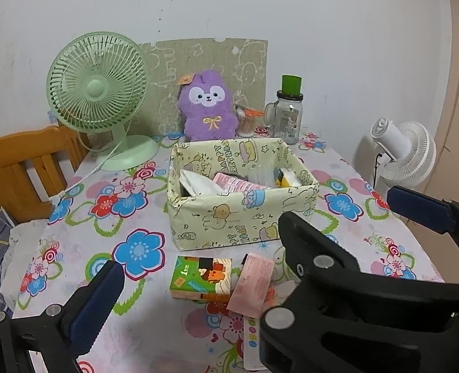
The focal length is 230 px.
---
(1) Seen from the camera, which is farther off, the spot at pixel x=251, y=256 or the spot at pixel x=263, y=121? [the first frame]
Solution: Looks like the spot at pixel x=263, y=121.
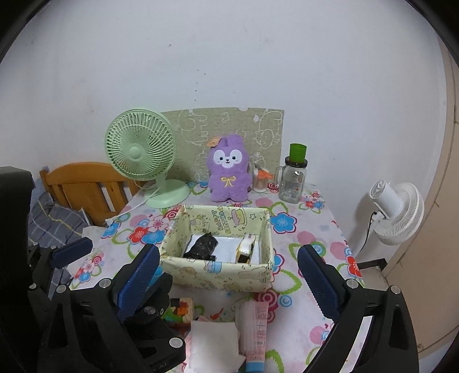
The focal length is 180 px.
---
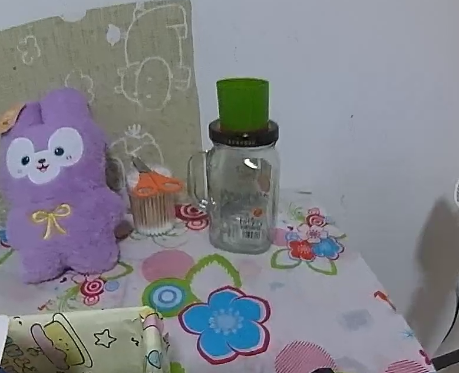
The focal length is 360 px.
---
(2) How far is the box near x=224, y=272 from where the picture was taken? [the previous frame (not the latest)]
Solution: Around 26.7 centimeters.
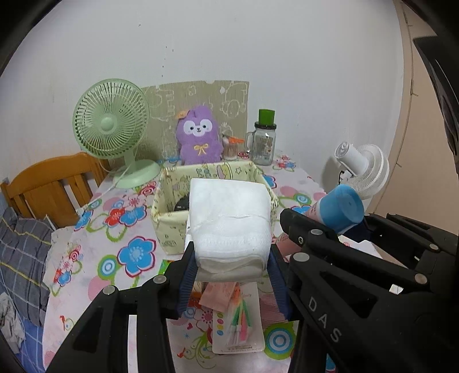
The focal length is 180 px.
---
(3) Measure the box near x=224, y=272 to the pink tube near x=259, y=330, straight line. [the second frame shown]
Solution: It's about 12.1 centimeters.
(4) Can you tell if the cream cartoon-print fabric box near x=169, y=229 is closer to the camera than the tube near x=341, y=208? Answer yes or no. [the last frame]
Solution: no
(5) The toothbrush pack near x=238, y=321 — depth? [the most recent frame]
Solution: 19.8 centimeters.
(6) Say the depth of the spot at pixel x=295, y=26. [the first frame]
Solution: The depth is 53.9 centimeters.
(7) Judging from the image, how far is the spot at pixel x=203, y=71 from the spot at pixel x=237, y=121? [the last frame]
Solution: Roughly 23.0 centimeters.
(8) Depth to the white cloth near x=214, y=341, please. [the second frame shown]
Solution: Depth: 20.1 centimeters.
